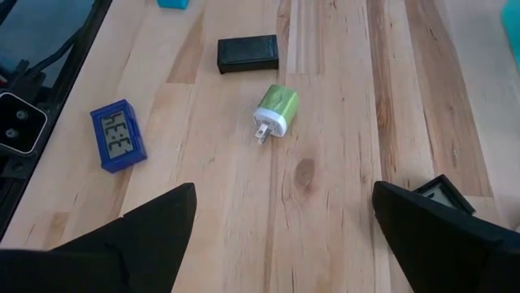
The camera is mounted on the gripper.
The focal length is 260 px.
- Which way, left or right in the image, would the green-and-white plug adapter at (277, 109) be shoved if the blue little clock at (118, 134) were pushed straight into it?
- Right
- Suppose a pointer is wrongly resting on the blue little clock at (118, 134) instead of the green-and-white plug adapter at (277, 109). To fix it, should it slide right or left in the picture?
- Right
